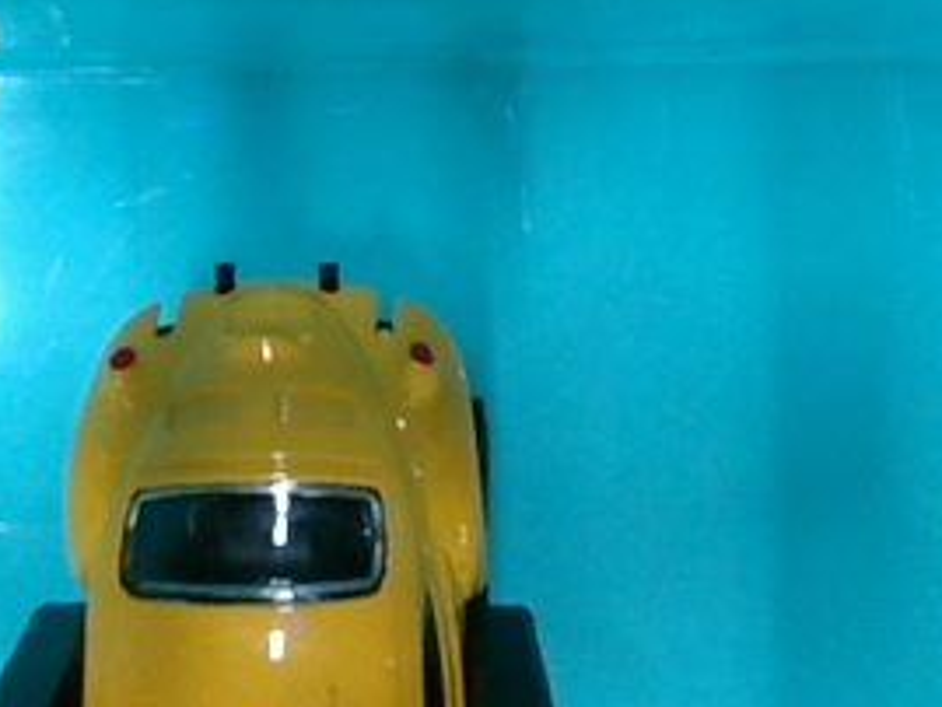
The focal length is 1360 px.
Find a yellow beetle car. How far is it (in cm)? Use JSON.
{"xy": [271, 498], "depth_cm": 13.4}
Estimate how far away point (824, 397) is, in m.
0.206
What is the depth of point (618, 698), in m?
0.208
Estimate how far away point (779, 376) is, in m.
0.205
